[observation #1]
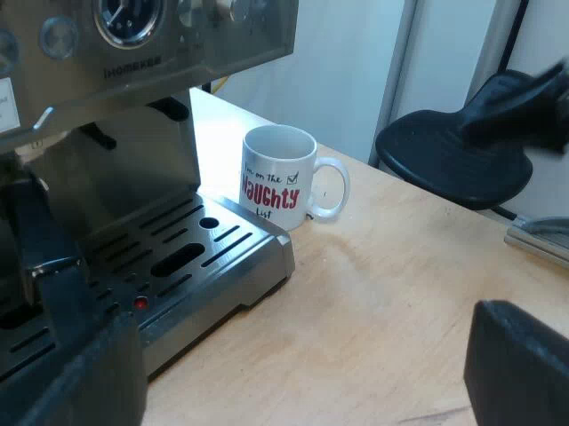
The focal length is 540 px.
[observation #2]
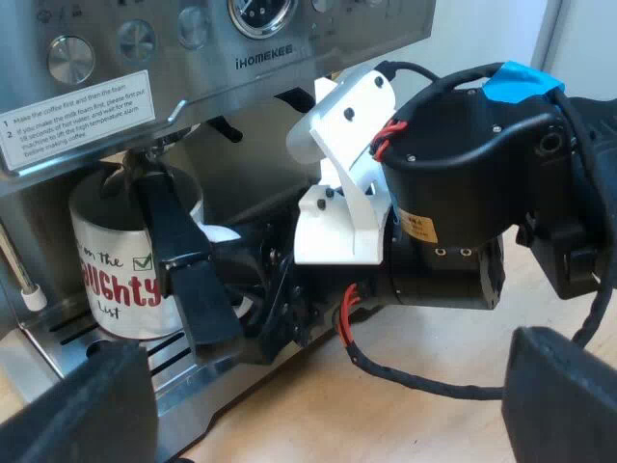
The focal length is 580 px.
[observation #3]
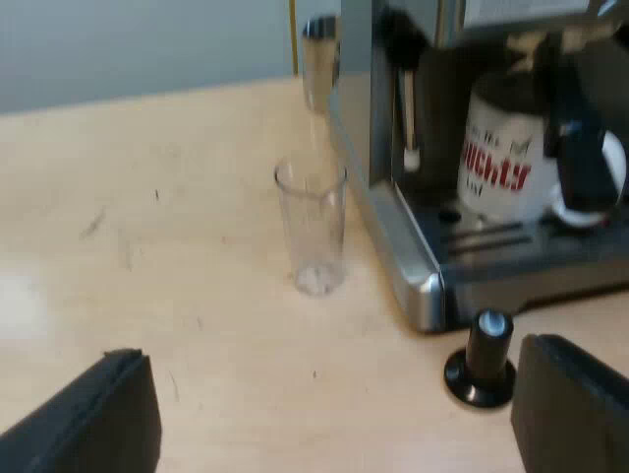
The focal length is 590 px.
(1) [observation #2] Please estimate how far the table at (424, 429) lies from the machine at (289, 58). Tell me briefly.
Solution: ~27.5 centimeters
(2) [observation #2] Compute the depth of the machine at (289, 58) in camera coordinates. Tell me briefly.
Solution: Looks like 32.5 centimeters.
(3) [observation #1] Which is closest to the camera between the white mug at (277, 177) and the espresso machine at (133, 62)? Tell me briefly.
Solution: The espresso machine is the nearer one.
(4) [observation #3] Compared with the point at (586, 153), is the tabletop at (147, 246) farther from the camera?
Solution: Yes
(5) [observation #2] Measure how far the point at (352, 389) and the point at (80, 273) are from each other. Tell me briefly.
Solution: roughly 21.7 centimeters
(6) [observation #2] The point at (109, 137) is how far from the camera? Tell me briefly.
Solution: I'd estimate 26.7 centimeters.
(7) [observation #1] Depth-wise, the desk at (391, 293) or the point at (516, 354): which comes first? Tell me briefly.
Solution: It looks like the point at (516, 354) is nearer.
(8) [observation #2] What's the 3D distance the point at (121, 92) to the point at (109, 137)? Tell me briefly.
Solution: Somewhere around 2.2 centimeters.
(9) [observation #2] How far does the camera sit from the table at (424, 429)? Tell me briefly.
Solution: Close to 42.7 centimeters.
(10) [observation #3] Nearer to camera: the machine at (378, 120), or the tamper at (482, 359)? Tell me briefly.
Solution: The tamper is the nearer one.
